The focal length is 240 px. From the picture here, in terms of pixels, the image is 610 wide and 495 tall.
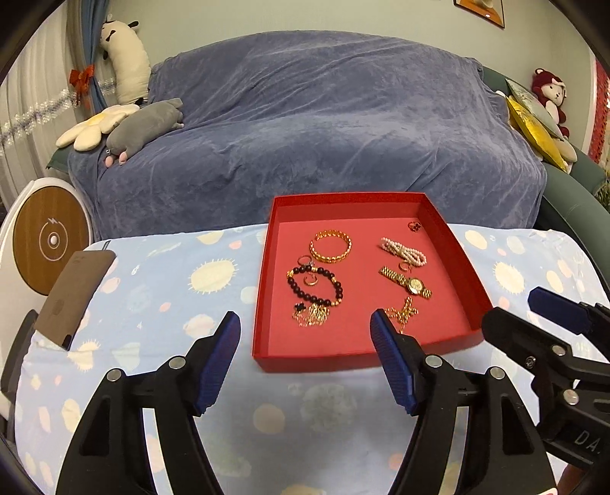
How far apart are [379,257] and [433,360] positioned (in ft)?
0.81

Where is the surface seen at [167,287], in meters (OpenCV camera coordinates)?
(-0.193, 0.044, 0.285)

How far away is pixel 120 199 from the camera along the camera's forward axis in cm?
73.2

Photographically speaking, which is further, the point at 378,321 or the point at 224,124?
the point at 224,124

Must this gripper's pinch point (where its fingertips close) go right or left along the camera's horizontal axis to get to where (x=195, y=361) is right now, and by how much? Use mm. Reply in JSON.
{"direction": "left", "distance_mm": 41}

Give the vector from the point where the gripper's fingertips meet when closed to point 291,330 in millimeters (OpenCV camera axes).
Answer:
(-16, 45, 113)

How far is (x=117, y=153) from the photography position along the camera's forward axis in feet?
2.35

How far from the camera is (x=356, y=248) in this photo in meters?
0.33

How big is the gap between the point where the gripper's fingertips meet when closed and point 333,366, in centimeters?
9.1

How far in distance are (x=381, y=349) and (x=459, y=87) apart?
1.47 metres

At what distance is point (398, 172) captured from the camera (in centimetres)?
69.6

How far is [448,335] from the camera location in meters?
0.22

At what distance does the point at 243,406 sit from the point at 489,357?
27.3 cm

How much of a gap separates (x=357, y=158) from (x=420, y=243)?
462 millimetres

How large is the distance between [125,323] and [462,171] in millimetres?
997

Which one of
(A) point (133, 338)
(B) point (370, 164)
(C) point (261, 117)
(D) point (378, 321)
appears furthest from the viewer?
(C) point (261, 117)

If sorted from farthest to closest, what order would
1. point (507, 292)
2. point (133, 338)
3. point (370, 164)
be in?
1. point (370, 164)
2. point (507, 292)
3. point (133, 338)

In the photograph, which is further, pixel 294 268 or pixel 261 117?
pixel 261 117

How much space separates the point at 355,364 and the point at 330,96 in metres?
1.06

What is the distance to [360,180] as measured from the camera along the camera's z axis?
2.345 ft

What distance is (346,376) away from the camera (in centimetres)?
20.3

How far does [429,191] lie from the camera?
0.72 metres

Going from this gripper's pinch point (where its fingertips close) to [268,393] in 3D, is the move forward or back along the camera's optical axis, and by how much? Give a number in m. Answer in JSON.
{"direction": "forward", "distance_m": 0.064}

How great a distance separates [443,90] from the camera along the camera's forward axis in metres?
0.85

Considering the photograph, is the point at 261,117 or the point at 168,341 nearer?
the point at 168,341

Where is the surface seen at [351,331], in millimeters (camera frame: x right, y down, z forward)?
(48, 80, 240)

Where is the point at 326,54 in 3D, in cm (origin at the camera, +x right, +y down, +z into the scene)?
(9.4, -96.6, 82.3)
